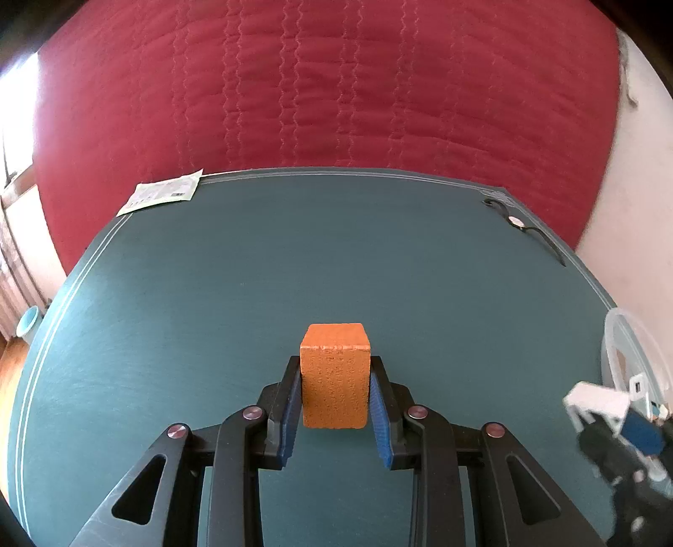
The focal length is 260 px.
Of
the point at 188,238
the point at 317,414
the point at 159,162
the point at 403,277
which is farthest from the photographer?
the point at 159,162

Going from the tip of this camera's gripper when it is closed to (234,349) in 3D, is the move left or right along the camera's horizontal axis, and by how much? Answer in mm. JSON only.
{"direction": "left", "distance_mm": 68}

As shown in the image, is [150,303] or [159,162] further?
[159,162]

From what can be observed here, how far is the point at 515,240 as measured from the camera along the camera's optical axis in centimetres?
30.1

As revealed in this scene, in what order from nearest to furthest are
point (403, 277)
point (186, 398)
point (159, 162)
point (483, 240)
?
point (186, 398), point (403, 277), point (483, 240), point (159, 162)

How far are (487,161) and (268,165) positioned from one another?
17.53 inches

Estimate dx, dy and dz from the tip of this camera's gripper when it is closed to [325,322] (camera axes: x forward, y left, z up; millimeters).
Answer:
(51, 9, 16)

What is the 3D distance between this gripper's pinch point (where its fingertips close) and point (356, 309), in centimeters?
6.7

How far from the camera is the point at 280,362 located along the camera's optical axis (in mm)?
156

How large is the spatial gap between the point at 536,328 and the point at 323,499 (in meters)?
0.222

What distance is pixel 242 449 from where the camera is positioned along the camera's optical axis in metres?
0.059

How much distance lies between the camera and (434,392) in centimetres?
14.7

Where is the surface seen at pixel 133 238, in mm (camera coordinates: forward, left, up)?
(242, 254, 71)

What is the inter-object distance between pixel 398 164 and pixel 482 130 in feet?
0.664

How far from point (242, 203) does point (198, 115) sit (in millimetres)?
225

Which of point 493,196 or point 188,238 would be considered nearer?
point 188,238

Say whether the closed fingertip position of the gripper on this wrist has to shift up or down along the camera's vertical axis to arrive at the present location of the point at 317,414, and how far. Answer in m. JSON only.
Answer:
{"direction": "down", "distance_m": 0.018}

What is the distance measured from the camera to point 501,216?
1.152 ft

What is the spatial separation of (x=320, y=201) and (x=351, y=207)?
0.041 metres

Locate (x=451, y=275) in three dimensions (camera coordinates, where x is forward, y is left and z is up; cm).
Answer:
(23.0, -10.7, 1.9)

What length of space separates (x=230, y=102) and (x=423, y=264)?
402 millimetres

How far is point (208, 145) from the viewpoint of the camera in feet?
1.177

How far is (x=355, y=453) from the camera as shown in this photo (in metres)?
0.119

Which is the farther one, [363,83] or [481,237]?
[363,83]

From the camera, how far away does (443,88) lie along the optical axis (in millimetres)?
331

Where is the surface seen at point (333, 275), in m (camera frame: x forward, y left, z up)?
(0.217, 0.004, 0.017)

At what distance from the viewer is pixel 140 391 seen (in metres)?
0.126
